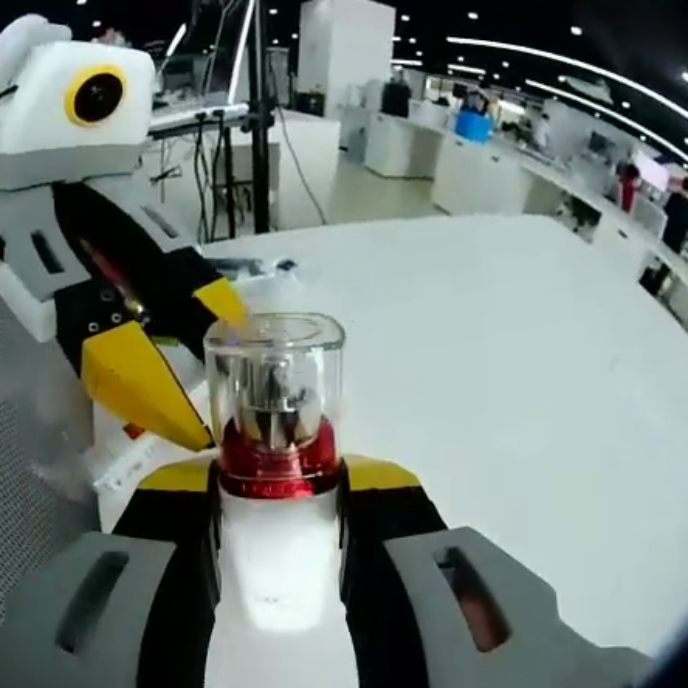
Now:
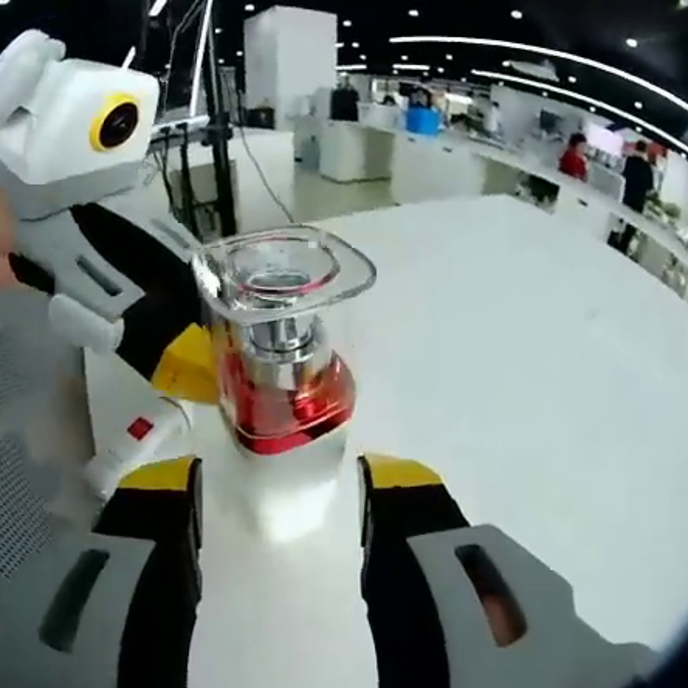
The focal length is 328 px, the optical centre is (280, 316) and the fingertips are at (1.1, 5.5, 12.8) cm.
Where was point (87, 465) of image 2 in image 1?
[84, 454]
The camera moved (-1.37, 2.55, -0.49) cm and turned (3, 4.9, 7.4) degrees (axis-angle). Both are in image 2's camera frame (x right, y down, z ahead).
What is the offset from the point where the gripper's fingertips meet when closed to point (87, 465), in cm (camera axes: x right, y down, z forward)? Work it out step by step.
Same point in image 1: (84, 454)
Lens distortion: too large to triangulate
Estimated depth ≈ 17.0 cm
Right of the camera ≈ -12.5 cm
Down from the camera ≈ 9.7 cm
Offset = (right, down, depth) - fingertips = (-12.5, 9.7, 17.0) - (1.1, 5.5, 12.8) = (-13.6, 4.2, 4.2) cm
Between the fingers? no
